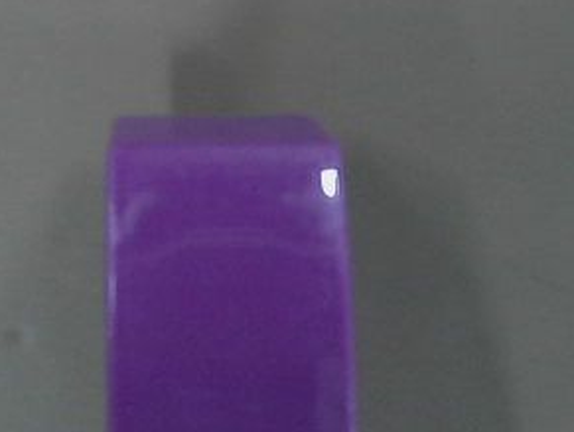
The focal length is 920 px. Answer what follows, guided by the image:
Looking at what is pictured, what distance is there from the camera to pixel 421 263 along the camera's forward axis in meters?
0.17

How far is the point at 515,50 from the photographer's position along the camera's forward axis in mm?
166

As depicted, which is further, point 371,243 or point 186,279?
point 371,243

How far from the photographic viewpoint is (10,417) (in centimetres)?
17.2

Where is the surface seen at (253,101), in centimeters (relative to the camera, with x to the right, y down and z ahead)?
(-0.6, -2.0, 16.1)

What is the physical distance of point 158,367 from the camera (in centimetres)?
11.3

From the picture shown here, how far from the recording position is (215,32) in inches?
6.15

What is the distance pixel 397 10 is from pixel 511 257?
0.165 ft

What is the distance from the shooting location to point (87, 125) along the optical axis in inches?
6.21

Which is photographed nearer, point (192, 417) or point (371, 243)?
point (192, 417)

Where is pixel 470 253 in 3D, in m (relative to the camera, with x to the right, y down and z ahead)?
(0.033, 0.006, 0.175)

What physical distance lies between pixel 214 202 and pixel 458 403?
90 millimetres

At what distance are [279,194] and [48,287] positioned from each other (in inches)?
2.72

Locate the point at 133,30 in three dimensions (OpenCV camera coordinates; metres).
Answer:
(-0.026, -0.032, 0.154)

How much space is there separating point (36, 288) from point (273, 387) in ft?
0.22

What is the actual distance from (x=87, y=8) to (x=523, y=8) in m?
0.07

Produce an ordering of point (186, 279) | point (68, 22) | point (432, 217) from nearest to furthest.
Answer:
point (186, 279), point (68, 22), point (432, 217)

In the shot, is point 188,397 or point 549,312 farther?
point 549,312

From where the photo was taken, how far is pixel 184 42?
156 millimetres

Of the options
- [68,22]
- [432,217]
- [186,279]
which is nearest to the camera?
[186,279]

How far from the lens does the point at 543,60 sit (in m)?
0.17

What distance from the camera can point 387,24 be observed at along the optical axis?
16.1 cm

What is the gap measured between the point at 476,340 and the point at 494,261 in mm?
15
